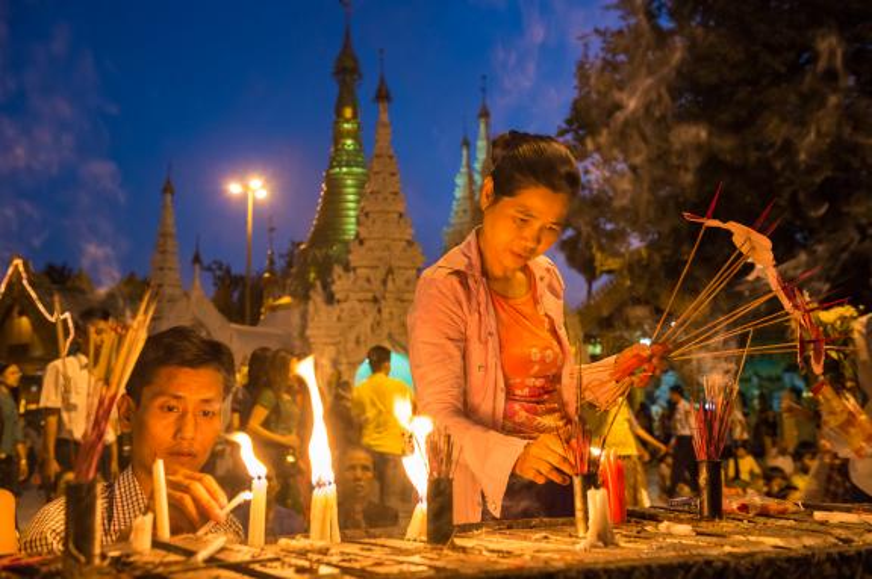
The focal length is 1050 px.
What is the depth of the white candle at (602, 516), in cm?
245.9
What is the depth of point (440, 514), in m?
2.502
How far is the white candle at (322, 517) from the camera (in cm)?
256.2
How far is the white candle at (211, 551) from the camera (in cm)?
217.0
